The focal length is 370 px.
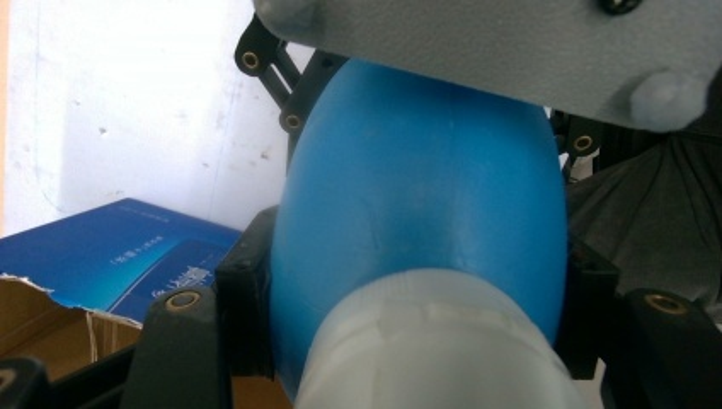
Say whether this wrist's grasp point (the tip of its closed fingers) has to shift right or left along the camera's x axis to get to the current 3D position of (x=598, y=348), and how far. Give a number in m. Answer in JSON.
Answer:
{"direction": "right", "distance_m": 0.040}

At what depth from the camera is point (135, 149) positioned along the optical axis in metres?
0.348

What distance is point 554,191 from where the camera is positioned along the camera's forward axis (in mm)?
72

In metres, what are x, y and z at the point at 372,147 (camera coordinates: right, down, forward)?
(0.002, -0.011, 0.068)

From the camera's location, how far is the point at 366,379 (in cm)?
4.7

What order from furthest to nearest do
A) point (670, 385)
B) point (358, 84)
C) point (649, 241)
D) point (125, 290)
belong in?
point (649, 241)
point (125, 290)
point (358, 84)
point (670, 385)

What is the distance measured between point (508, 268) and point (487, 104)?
30 millimetres

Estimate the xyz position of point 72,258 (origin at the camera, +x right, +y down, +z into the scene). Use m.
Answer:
(-0.191, 0.035, 0.242)

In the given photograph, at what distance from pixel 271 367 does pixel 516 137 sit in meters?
0.068

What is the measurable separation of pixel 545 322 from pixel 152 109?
0.366 metres

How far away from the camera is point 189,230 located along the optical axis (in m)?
0.331

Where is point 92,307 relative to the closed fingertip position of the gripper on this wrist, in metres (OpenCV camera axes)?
(-0.161, 0.050, 0.092)

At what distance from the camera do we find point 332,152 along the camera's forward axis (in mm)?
71

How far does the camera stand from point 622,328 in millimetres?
68

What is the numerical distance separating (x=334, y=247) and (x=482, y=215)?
2.7cm

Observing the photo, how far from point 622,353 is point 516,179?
0.123 ft

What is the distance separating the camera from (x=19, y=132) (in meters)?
0.350

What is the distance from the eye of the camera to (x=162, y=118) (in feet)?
1.109

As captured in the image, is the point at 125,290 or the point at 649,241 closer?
the point at 125,290

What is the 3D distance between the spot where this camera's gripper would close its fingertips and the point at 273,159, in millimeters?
251

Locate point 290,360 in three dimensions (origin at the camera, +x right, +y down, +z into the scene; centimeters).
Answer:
(-1.4, 3.1, 7.3)

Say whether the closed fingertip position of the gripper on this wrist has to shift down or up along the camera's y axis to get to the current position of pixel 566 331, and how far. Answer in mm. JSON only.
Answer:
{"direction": "down", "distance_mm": 19}

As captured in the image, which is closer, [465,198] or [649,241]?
[465,198]

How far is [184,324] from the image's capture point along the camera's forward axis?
0.206 ft

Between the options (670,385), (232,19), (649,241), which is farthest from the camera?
(649,241)

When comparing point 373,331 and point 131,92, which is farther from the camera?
point 131,92

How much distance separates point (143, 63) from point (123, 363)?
0.338 m
